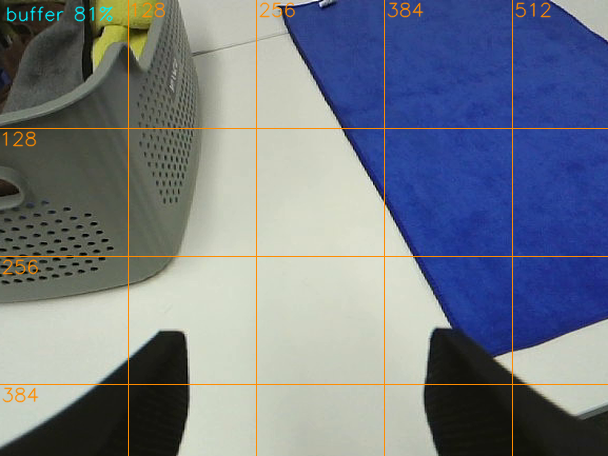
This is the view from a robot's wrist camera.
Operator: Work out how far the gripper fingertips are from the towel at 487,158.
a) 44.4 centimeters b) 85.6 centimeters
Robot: a
